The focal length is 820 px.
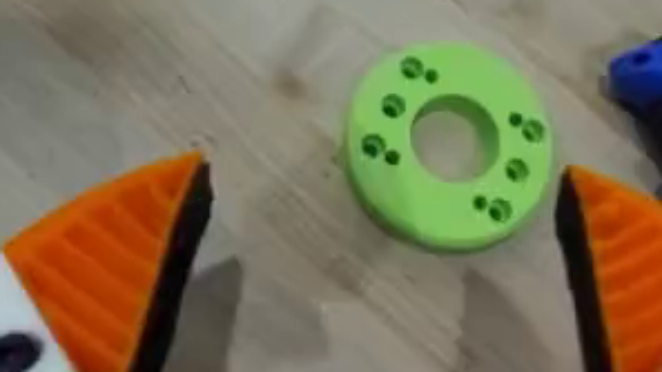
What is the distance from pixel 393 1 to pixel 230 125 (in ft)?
0.31

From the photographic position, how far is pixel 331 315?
32.7 centimetres

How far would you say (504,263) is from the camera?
0.34 m

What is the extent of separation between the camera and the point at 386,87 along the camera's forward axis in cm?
33.3

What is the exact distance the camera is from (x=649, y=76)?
0.34 metres

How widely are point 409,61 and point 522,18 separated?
0.07 metres

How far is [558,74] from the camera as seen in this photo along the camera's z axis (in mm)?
368

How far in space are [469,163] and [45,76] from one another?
7.04 inches

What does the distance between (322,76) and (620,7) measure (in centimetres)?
15.0

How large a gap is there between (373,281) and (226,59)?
0.11m

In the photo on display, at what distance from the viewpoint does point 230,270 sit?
32.5 centimetres

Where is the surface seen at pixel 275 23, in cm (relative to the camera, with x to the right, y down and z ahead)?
(-2.4, -7.1, 35.2)

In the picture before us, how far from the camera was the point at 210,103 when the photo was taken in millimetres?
339

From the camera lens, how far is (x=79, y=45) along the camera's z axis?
1.104ft

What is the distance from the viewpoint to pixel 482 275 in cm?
34.0

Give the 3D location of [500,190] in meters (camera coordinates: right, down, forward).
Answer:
(0.069, 0.002, 0.331)

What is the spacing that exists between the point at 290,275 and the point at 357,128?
0.212 feet

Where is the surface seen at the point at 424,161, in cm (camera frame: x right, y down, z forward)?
(4.0, -1.1, 34.5)
